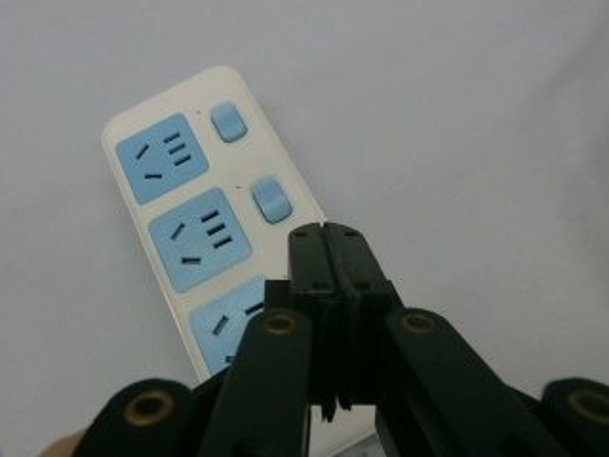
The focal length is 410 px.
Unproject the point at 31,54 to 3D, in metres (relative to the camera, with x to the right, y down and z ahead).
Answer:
(-0.162, -0.103, 0.237)

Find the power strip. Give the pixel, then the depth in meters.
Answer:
(181, 218), 0.166 meters

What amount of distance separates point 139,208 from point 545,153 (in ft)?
0.61

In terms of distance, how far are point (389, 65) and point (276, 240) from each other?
0.391 feet

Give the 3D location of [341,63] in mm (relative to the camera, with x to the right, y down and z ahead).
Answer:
(19, -87, 219)

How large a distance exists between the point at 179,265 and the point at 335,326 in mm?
96

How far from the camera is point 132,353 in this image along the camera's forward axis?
180 millimetres

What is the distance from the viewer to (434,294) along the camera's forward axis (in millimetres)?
179

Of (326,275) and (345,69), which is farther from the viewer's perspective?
(345,69)

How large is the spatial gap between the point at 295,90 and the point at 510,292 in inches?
5.53

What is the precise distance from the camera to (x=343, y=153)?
20.3 cm

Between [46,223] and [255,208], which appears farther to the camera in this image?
[46,223]

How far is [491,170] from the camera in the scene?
0.641 ft

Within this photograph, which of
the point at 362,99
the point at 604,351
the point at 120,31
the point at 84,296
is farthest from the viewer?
the point at 120,31

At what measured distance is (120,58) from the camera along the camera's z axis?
231mm

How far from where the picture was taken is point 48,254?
0.646 ft

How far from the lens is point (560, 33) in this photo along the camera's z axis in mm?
217

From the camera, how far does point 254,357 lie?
6.3 centimetres
